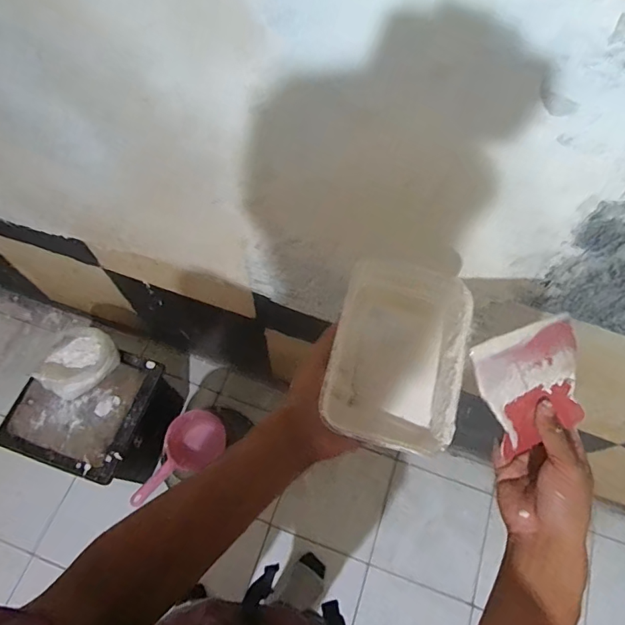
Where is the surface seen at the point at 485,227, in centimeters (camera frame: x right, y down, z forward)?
(19.5, -9.6, 51.8)

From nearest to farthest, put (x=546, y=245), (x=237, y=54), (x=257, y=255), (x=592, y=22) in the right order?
(x=592, y=22)
(x=237, y=54)
(x=546, y=245)
(x=257, y=255)

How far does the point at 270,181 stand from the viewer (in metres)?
0.568

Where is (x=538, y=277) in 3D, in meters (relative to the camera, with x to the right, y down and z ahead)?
(0.274, -0.042, 0.555)

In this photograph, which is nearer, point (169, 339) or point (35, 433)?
point (35, 433)

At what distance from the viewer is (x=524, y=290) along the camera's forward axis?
1.946 ft

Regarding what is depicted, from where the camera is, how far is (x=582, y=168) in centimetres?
40.3

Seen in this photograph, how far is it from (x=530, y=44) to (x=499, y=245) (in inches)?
9.64

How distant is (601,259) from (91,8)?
1.939ft

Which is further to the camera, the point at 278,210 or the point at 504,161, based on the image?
the point at 278,210

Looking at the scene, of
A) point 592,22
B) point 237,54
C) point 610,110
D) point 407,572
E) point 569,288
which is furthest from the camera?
point 407,572

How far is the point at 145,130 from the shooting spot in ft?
1.844

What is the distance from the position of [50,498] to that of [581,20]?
1565 mm

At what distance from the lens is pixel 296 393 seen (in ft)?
1.379

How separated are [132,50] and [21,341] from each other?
131.2 centimetres

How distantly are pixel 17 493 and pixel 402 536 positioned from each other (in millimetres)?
1110

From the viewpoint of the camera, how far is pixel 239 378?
4.807 ft

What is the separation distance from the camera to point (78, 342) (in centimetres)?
106.9

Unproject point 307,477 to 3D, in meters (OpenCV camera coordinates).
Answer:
(-0.015, 0.482, 1.340)

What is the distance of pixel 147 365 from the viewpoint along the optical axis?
3.703ft

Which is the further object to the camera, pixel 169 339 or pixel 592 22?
pixel 169 339

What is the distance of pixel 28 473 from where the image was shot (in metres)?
1.317

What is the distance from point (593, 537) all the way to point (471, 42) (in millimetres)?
1466
